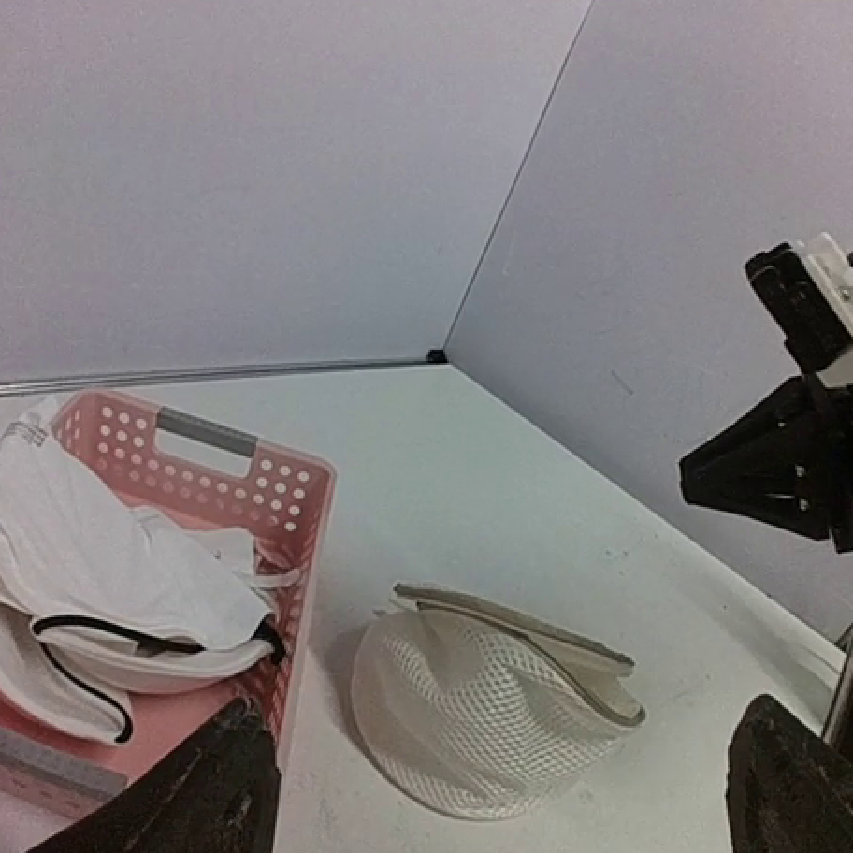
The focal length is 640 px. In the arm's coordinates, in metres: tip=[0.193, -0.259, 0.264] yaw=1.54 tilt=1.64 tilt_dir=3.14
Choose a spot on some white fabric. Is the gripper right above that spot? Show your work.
White fabric: pixel (474, 719)
Where the gripper would land: below the image
Offset right in the image ≈ 0.054 m
Offset up in the image ≈ 0.164 m
Image right, in the arm's axes = (cos(yaw), sin(yaw)) = (cos(1.54), sin(1.54)) = (0.031, 1.000)
Image up, in the arm's axes = (-sin(yaw), cos(yaw)) = (-1.000, 0.031)
Move = offset right × image right + offset up × image up = 0.054 × (0.031, 1.000) + 0.164 × (-1.000, 0.031) = (-0.162, 0.059) m
Goal = tip + move = (0.193, -0.259) + (-0.162, 0.059) = (0.031, -0.200) m
Distance to move = √((-0.162)² + 0.059²) = 0.172 m
Lined up (within 0.02 m)? 0.172 ≥ 0.02, so no
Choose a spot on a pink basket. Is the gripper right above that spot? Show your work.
Pink basket: pixel (298, 487)
Where the gripper would land: below the image
Offset right in the image ≈ -0.091 m
Offset up in the image ≈ 0.337 m
Image right, in the arm's axes = (cos(yaw), sin(yaw)) = (cos(1.54), sin(1.54)) = (0.031, 1.000)
Image up, in the arm's axes = (-sin(yaw), cos(yaw)) = (-1.000, 0.031)
Move = offset right × image right + offset up × image up = -0.091 × (0.031, 1.000) + 0.337 × (-1.000, 0.031) = (-0.340, -0.081) m
Goal = tip + move = (0.193, -0.259) + (-0.340, -0.081) = (-0.147, -0.340) m
Distance to move = √((-0.340)² + (-0.081)²) = 0.350 m
Lined up (within 0.02 m)? 0.350 ≥ 0.02, so no
